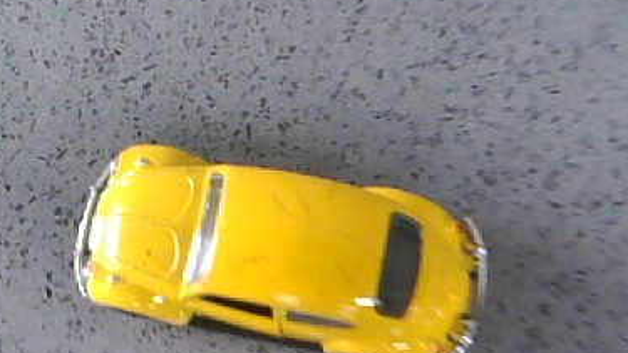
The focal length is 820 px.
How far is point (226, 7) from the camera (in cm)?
25.7
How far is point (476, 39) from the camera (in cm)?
24.6
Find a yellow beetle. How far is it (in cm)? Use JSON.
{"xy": [359, 271], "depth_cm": 20.2}
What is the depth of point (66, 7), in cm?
26.3
